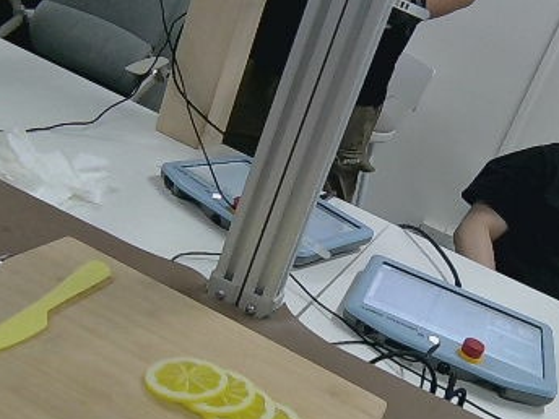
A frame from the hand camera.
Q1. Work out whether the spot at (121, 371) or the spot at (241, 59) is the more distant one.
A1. The spot at (241, 59).

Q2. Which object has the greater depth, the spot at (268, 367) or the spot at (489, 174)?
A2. The spot at (489, 174).

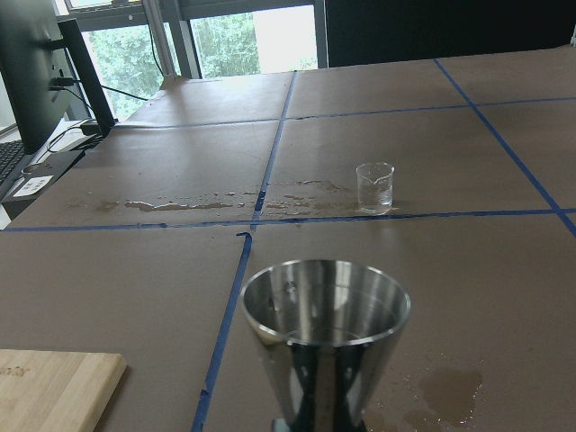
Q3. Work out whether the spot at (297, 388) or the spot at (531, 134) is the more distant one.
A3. The spot at (531, 134).

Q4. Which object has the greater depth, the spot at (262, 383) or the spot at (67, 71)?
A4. The spot at (67, 71).

